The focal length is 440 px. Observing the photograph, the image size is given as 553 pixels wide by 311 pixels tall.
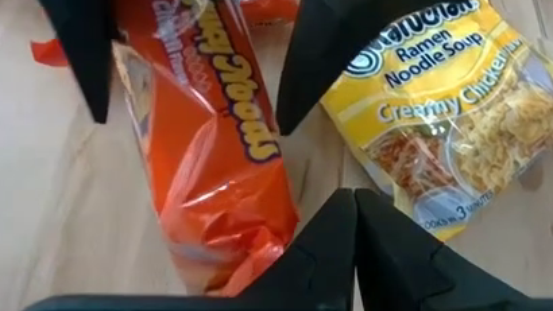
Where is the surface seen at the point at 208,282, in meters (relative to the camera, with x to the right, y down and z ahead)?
(-0.015, 0.029, 0.104)

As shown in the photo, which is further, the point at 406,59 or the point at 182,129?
the point at 406,59

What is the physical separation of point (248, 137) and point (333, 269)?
0.046 metres

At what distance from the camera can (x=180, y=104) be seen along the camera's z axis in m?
0.108

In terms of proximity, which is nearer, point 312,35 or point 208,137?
point 208,137

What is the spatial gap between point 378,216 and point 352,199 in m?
0.012

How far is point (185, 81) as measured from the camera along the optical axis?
108 mm

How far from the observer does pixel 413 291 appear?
62 millimetres

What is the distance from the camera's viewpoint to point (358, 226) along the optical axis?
0.282ft

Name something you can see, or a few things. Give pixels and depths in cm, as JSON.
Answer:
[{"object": "upright orange packet", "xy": [201, 119], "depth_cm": 10.5}]

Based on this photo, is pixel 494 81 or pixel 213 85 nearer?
pixel 213 85

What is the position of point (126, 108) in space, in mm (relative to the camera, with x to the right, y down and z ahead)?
(-72, -23, 218)

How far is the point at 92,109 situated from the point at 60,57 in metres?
0.094

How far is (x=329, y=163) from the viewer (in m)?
0.221

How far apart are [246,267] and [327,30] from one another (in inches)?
2.88

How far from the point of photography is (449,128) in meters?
0.202

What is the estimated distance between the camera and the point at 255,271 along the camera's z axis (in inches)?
3.79

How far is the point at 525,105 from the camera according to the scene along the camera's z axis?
208 mm
